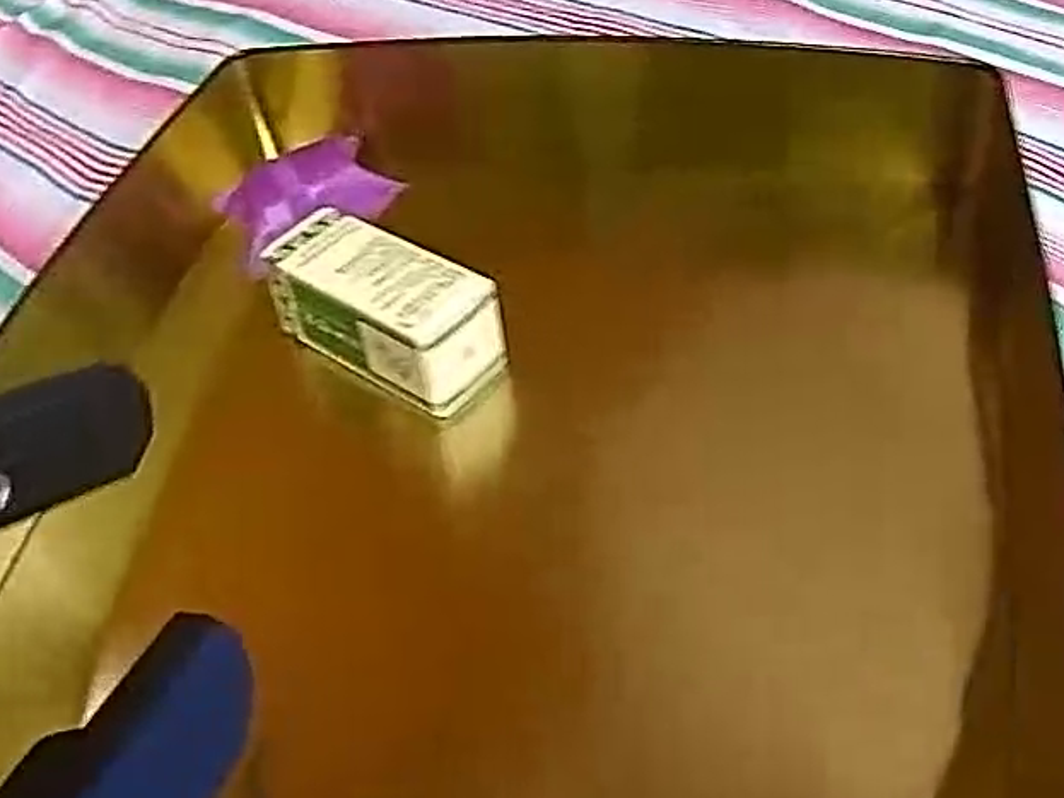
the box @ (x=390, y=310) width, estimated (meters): 0.041
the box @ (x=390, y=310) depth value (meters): 0.280
